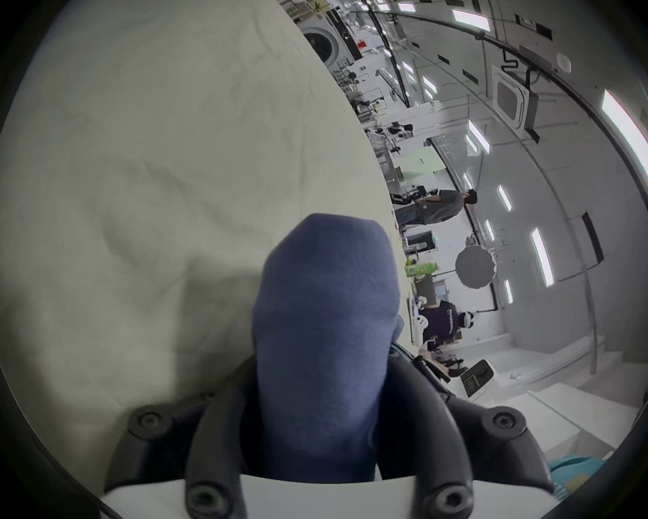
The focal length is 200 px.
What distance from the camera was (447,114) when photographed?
5034 mm

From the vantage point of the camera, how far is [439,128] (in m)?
5.596

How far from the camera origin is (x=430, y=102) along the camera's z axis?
5.144m

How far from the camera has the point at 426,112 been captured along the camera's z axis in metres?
5.202

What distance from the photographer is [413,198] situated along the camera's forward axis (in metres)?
4.296

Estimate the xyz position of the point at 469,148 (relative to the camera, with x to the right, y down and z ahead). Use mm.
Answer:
(6668, -5094, 6829)

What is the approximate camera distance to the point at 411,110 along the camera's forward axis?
17.975 ft

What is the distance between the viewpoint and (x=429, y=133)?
19.100 feet

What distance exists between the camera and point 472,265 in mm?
3365

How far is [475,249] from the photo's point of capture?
3405 millimetres
